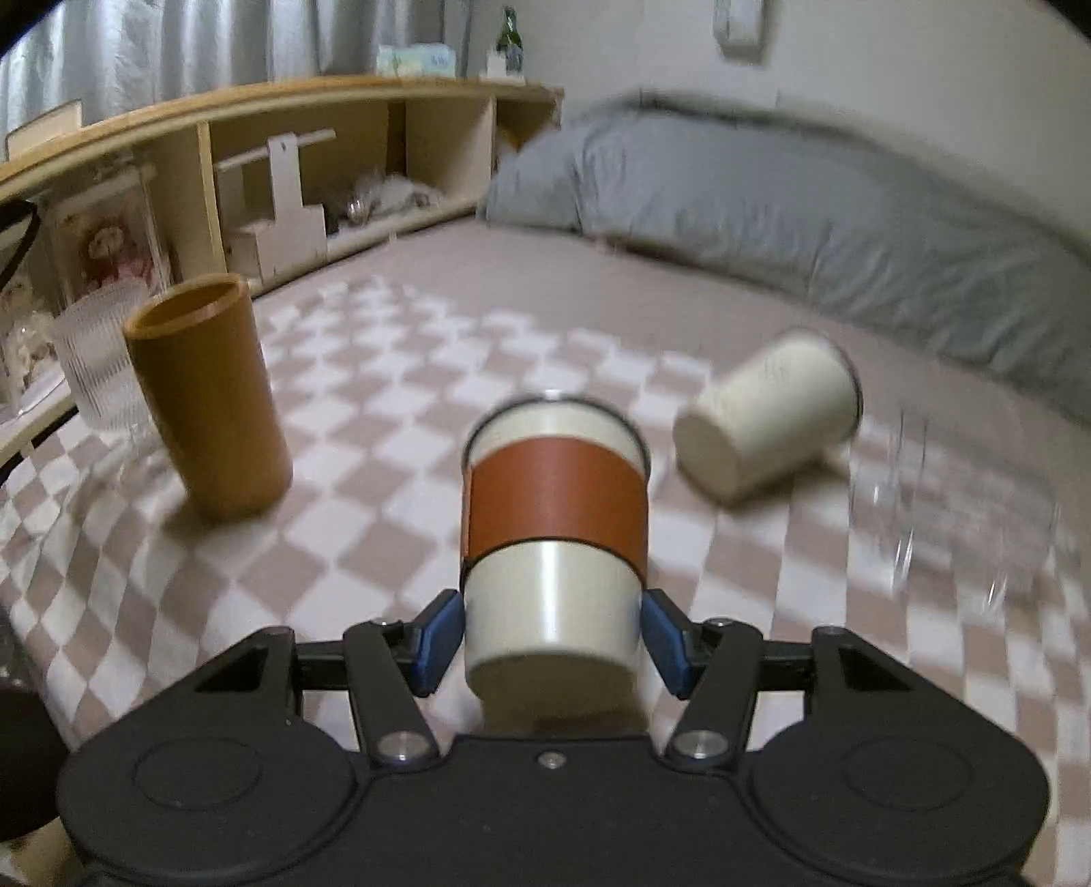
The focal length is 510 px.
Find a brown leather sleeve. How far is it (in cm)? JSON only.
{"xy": [554, 521], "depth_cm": 13.4}
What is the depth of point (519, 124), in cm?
113.3
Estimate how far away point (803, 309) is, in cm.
78.3
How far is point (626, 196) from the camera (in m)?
0.84
